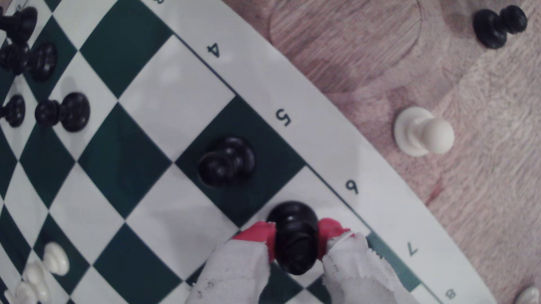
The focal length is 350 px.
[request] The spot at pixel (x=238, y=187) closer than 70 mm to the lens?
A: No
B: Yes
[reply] A
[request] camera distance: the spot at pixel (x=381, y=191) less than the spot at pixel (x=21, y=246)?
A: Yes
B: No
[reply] A
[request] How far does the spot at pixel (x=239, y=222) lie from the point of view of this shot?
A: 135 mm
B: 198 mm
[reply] A
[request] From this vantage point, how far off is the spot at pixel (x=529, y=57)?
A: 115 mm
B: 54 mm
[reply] A
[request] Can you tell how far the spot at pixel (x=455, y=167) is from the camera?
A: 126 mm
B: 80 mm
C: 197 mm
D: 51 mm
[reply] A
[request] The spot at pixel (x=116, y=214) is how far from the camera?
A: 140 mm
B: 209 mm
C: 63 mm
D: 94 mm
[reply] A
